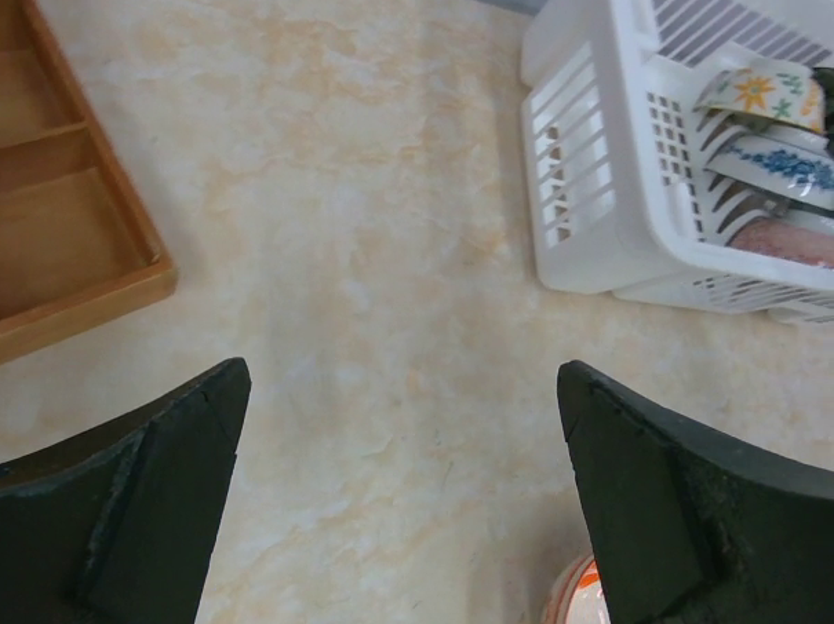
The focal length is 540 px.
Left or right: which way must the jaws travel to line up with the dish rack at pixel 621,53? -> Pretty sure it's right.
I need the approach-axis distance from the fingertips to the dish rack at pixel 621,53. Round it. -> About 25 centimeters, forward only.
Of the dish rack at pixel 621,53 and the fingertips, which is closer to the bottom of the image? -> The fingertips are nearer the bottom of the image than the dish rack at pixel 621,53.
